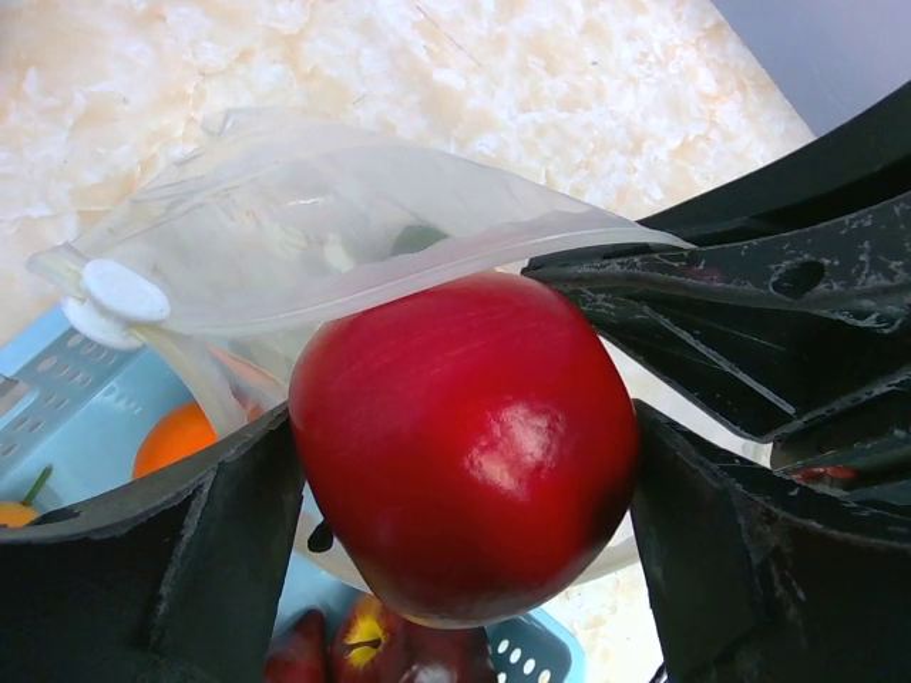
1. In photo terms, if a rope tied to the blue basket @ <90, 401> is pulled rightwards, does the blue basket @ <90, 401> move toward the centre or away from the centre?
toward the centre
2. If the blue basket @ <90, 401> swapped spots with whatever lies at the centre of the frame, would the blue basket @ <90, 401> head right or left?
right
